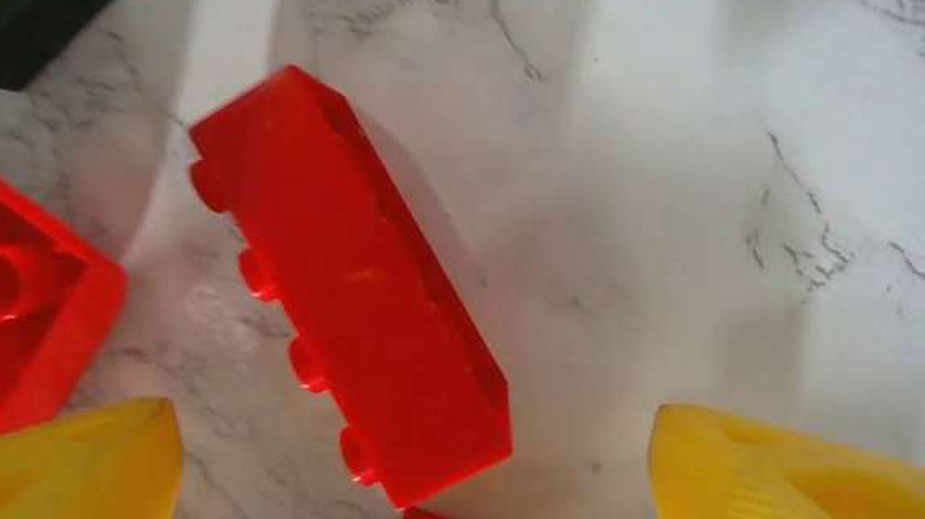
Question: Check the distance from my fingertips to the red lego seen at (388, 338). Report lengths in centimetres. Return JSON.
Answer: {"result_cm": 1.7}

